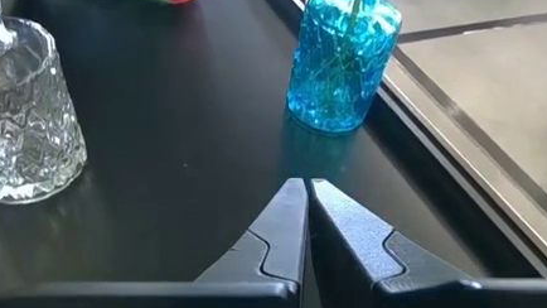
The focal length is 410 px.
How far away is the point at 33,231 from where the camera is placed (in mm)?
222

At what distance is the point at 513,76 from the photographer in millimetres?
1849

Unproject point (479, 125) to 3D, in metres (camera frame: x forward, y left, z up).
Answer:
(1.608, -0.816, 0.113)

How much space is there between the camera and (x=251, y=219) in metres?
0.25

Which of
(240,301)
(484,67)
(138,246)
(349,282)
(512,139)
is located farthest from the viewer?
(484,67)

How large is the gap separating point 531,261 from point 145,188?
0.23m

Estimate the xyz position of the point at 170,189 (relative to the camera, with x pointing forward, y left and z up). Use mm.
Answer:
(252, 62, -22)

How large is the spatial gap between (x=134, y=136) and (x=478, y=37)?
7.128 feet

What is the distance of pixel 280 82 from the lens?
0.33 metres

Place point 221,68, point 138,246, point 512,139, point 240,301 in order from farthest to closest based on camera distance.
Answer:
point 512,139 → point 221,68 → point 138,246 → point 240,301

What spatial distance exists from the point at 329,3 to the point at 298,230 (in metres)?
0.21

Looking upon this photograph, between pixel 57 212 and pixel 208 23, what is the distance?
21.7 centimetres

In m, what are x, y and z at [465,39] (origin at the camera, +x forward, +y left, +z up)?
(2.011, -0.964, 0.572)

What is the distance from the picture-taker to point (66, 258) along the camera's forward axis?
0.22 metres

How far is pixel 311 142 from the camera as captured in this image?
29.3 cm

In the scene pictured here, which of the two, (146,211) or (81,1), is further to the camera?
(81,1)

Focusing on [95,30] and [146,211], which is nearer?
[146,211]

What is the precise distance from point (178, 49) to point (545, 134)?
172.7 cm

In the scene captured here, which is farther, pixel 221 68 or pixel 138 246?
pixel 221 68

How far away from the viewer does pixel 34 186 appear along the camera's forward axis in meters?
0.22

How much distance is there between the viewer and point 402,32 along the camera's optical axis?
1.99m

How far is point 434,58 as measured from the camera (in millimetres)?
1862

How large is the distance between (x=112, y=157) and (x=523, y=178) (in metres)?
1.55
